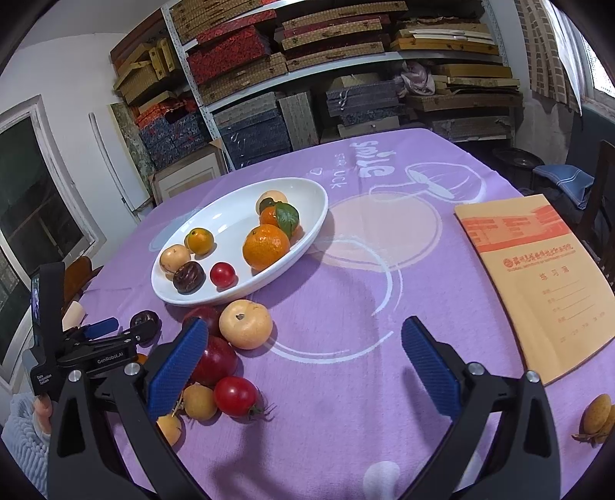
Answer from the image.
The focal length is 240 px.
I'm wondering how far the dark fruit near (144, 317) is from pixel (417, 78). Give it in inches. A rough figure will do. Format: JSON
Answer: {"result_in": 61}
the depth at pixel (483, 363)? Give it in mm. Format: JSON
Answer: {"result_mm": 112}
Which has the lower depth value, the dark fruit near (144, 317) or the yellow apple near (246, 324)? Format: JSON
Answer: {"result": "yellow apple"}
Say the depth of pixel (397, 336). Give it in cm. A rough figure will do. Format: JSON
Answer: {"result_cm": 15}
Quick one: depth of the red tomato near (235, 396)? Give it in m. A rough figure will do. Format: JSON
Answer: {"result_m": 0.13}
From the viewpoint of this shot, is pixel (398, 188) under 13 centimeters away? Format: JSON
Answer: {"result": false}
